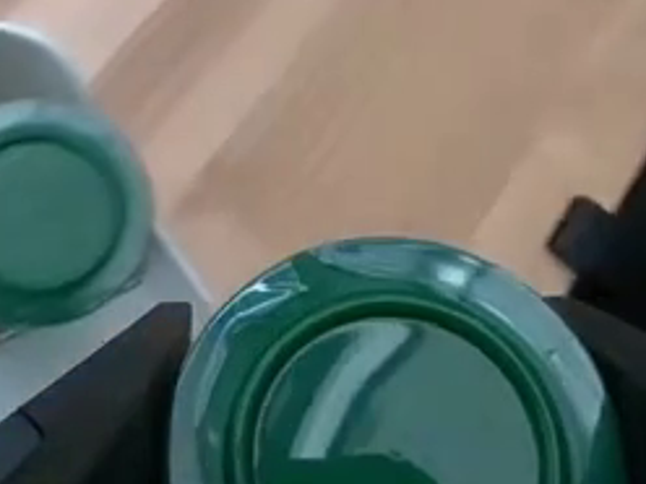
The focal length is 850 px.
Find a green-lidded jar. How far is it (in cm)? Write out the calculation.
Location: (389, 448)
Edges: (170, 446), (618, 446)
Size in pixels = 618 − 170 = 448 px
Real size ≈ 4.2 cm
Distance from the camera = focal length × real size ÷ size in pixels = 850 × 4.2 ÷ 448 = 8.0 cm
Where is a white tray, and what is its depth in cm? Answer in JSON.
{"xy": [1, 71], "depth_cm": 20.6}
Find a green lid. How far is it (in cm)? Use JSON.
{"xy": [389, 368], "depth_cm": 8.1}
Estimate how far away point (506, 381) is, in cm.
8.0
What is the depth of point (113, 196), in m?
0.163
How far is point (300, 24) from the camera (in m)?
0.309
